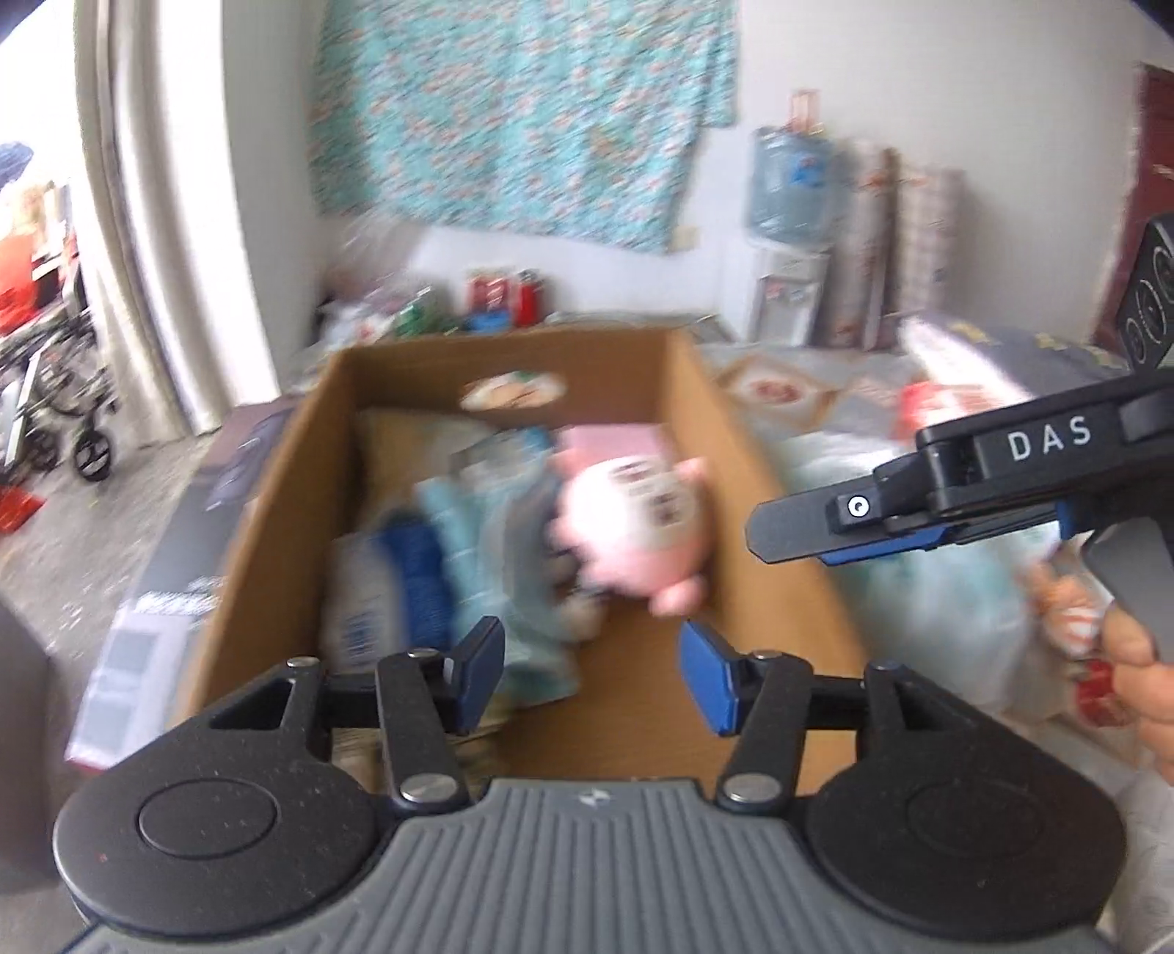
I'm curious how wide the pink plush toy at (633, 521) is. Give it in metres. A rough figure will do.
About 0.10 metres.
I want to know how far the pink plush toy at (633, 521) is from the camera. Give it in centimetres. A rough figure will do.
About 33 centimetres.
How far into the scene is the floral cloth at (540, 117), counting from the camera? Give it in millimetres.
About 1440 millimetres.
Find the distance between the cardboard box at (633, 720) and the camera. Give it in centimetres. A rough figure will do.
About 30 centimetres.
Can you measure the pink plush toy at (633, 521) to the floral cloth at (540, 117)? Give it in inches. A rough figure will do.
About 66 inches.
